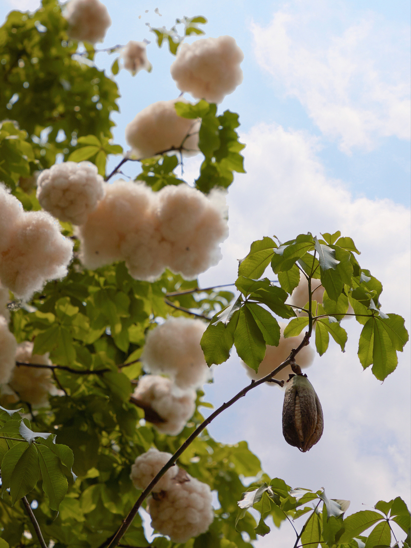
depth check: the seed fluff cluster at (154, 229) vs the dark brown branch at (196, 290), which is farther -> The dark brown branch.
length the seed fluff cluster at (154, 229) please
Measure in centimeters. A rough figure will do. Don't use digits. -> Twenty-one centimetres.
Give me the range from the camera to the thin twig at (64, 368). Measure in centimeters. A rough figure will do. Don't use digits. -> One hundred four centimetres.
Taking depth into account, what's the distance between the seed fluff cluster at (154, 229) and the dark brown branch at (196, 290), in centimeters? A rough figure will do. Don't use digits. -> Thirty-five centimetres.
